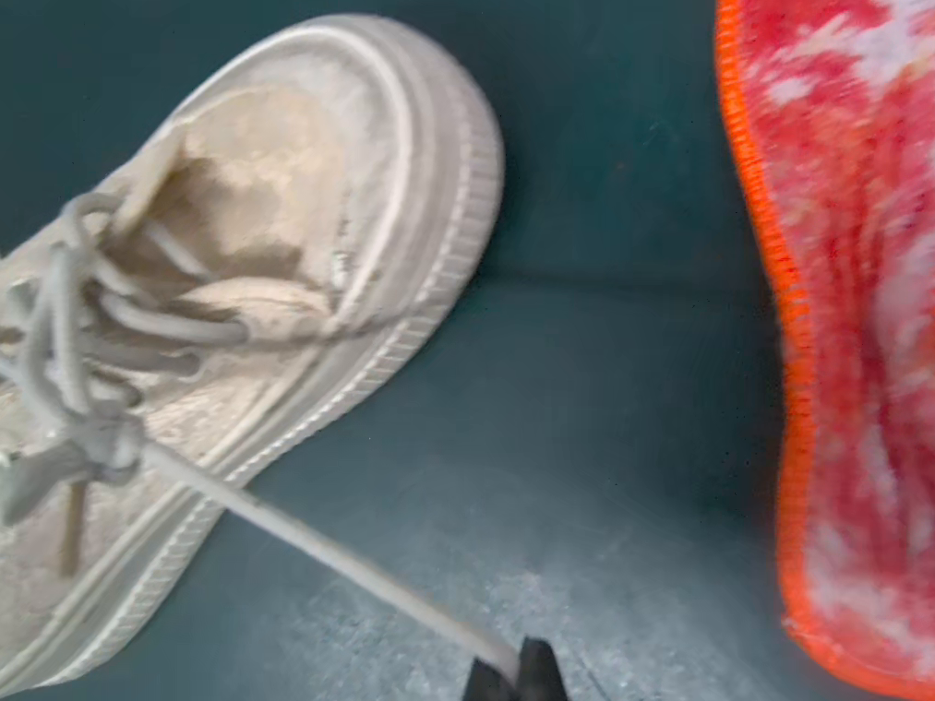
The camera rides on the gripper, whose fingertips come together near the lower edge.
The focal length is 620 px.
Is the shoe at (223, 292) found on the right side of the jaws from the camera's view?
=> no
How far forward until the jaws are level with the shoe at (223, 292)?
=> approx. 0.103 meters
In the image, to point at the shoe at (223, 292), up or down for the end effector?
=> up
